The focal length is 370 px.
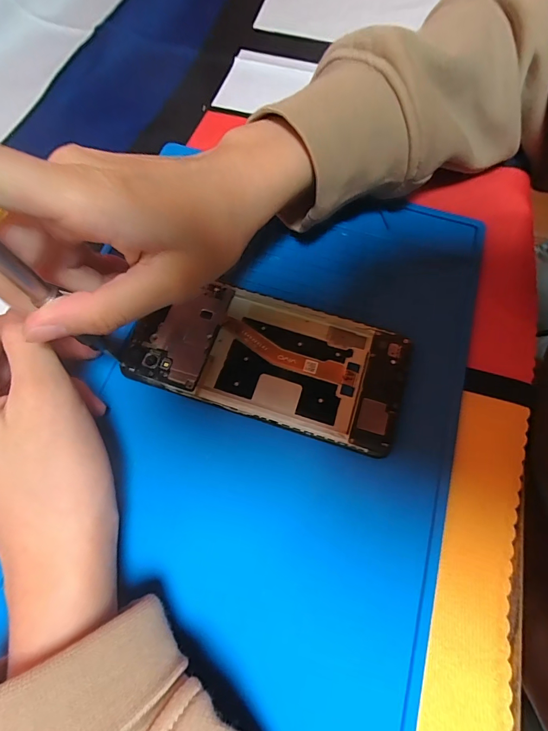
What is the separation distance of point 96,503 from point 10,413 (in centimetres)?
4.7

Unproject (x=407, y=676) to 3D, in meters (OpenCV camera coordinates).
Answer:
(0.056, 0.131, 0.156)

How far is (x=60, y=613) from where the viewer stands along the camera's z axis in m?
0.123

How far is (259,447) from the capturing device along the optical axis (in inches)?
7.68

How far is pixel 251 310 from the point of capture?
0.712 ft

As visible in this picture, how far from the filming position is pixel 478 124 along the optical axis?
22.2cm

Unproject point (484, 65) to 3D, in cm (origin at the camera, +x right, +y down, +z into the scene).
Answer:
(11.9, -17.0, 20.9)

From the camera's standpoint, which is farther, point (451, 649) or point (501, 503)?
point (501, 503)

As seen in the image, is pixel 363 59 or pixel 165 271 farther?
pixel 363 59

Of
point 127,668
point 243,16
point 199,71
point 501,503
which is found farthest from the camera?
point 243,16

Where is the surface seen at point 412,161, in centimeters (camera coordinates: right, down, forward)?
(7.7, -11.4, 20.7)

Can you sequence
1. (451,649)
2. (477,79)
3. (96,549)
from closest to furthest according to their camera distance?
(96,549) → (451,649) → (477,79)

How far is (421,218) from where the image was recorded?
250mm

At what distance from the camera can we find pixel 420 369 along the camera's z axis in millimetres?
201

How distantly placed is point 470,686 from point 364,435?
0.112 m

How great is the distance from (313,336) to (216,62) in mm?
260

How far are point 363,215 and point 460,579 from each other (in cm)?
21.7

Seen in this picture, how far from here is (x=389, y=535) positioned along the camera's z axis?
0.589 ft

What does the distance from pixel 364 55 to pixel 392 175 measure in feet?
0.203

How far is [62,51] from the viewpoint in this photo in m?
0.323

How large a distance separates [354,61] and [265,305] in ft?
0.458

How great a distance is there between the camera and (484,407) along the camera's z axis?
0.202 metres

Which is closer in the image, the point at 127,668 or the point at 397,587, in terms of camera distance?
the point at 127,668
